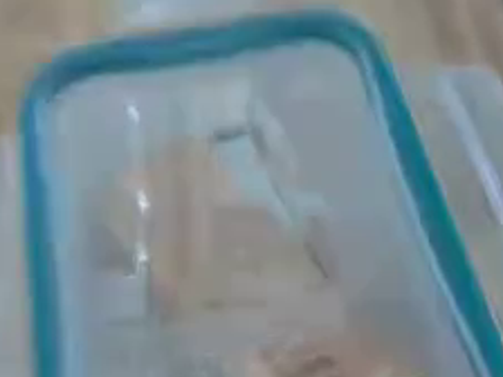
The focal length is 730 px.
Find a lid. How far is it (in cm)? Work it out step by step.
Location: (248, 265)
Opposite edges: (32, 324), (464, 252)
Apparent size = √((464 − 32)² + (324 − 252)²) = 438 px
Actual size ≈ 16.3 cm
Depth = focal length × actual size / apparent size = 730 × 16.3 / 438 = 27.2 cm
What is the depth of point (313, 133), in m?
0.303
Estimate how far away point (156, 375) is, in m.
0.255
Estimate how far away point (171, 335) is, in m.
0.263
